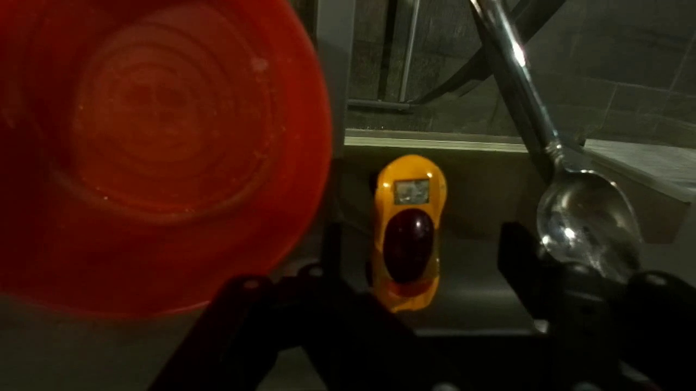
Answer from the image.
* **nearest to cam (pixel x=577, y=321|pixel x=629, y=98):** pixel x=577, y=321
* **pixel x=464, y=115–pixel x=629, y=98 distance:** 372mm
* **estimated depth of pixel x=663, y=132:** 948mm
* **pixel x=464, y=115 depth (from camera):** 929mm
* **larger camera distance pixel x=514, y=232 or pixel x=604, y=102:** pixel x=604, y=102
* **pixel x=590, y=247 z-depth:** 173mm
